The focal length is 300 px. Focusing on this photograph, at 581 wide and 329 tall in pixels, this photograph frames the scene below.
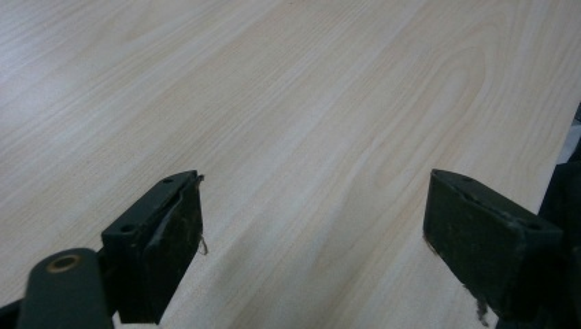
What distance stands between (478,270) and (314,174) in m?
0.083

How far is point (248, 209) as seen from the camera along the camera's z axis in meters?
0.137

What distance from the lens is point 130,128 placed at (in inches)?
6.14

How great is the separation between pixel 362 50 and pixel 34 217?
194 millimetres

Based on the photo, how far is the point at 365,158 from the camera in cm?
15.0

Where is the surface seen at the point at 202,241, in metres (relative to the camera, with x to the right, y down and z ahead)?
(-0.038, 0.033, 0.129)

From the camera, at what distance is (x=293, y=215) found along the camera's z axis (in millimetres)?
136

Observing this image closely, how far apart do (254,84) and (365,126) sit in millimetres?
67

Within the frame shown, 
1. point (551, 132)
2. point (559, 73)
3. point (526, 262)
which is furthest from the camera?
point (559, 73)

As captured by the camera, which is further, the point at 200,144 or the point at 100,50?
the point at 100,50

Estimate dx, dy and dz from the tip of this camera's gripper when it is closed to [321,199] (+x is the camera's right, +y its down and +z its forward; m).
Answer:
(0.005, 0.009, 0.026)

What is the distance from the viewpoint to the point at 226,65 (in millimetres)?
178

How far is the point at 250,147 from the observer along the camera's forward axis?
15.2cm

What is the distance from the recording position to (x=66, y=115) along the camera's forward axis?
0.522ft

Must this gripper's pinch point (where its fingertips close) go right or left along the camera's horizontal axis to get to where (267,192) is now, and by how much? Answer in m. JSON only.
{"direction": "left", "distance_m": 0.020}

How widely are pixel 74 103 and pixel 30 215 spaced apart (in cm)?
6.4

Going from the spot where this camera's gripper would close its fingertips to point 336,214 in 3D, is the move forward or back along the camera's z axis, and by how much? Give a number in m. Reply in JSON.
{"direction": "forward", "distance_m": 0.023}

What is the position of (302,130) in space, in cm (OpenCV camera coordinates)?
(0.6, -1.8, 15.7)

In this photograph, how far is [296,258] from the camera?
127mm

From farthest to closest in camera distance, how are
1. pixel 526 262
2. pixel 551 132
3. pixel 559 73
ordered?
pixel 559 73 → pixel 551 132 → pixel 526 262

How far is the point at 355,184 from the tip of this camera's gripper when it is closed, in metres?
0.037

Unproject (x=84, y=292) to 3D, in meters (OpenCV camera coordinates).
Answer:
(-0.036, 0.023, 0.052)

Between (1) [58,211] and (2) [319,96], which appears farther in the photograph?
(2) [319,96]

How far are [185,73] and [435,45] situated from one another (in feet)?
0.514

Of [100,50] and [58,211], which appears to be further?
[100,50]

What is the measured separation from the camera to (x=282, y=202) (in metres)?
0.139

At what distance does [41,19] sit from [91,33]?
3.8 centimetres
